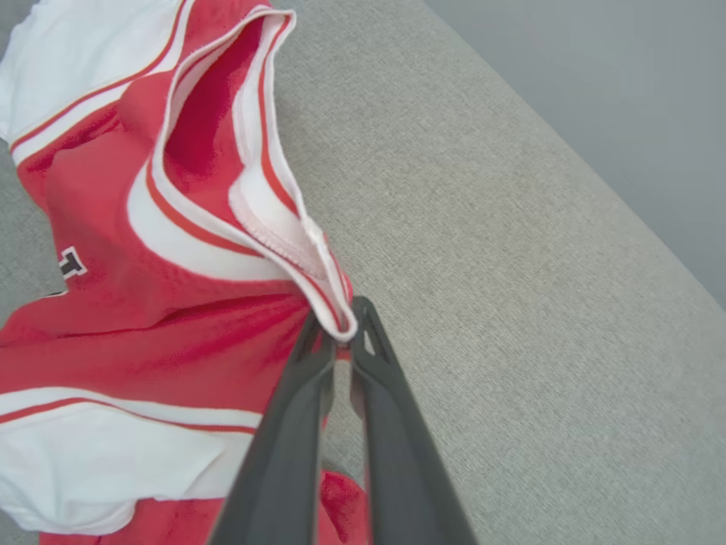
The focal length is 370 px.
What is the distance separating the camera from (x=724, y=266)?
0.45 meters

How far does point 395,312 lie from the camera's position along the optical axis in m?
0.23

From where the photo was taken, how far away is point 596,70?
410 mm

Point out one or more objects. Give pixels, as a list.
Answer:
- garment (147,303)

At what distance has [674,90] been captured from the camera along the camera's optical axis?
14.67 inches

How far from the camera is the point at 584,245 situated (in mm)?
285

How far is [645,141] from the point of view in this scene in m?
0.42

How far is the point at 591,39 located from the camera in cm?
39.4

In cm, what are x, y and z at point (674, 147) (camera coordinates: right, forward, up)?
(32.3, 40.5, 12.9)

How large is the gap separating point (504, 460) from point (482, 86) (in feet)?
0.87

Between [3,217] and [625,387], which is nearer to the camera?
[3,217]

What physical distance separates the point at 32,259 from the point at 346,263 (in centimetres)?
17.5

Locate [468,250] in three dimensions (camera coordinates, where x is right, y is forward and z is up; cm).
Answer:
(6.9, 25.3, 1.5)

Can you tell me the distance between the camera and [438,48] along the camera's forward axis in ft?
0.96

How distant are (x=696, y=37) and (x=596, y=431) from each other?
1.148 feet

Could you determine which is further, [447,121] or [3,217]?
[447,121]

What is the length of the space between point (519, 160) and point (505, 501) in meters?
0.23
